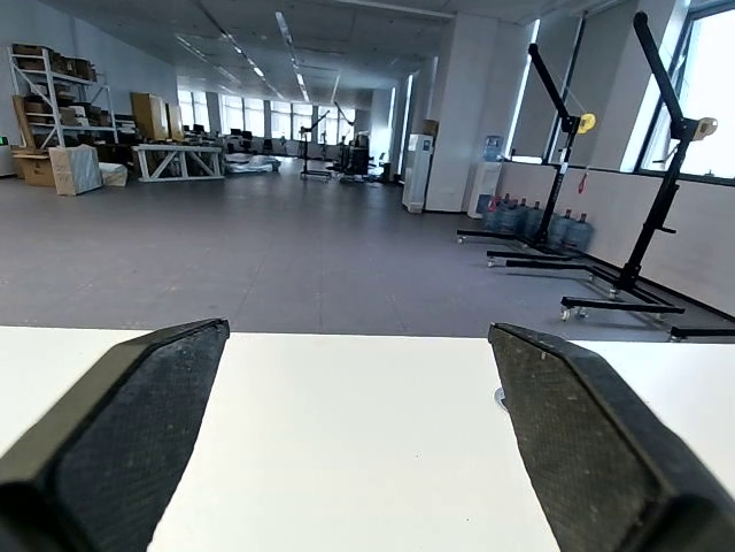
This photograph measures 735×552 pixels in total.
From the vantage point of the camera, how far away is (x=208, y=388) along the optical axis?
0.087 metres

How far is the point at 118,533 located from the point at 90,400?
0.030 metres

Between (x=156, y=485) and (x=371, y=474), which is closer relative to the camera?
(x=156, y=485)

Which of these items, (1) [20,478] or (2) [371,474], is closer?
(1) [20,478]

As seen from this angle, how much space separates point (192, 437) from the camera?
8.5cm

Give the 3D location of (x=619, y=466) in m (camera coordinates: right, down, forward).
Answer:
(0.040, 0.026, 0.055)

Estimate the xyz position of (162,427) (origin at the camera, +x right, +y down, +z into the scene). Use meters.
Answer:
(-0.044, 0.027, 0.075)

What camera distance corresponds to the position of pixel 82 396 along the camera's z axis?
63 mm

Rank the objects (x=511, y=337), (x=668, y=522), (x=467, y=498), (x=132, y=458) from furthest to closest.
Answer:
(x=467, y=498), (x=511, y=337), (x=132, y=458), (x=668, y=522)

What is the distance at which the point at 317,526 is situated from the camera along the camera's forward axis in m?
0.237

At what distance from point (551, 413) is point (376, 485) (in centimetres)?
23.6

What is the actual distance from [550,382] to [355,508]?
22.8 centimetres

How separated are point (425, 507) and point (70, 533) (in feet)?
0.794

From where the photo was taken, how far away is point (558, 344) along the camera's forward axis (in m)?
0.078

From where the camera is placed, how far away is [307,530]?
9.15 inches

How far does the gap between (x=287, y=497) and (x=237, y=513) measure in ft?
0.113

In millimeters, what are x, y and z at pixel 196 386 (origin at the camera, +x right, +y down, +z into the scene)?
(-40, 20, 81)

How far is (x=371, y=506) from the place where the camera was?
0.255 m

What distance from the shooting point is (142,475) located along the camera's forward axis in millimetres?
70

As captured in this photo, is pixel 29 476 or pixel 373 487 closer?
pixel 29 476

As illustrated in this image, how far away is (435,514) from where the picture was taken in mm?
254

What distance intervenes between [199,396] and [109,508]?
26mm

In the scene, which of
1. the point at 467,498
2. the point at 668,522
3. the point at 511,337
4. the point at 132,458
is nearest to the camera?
the point at 668,522
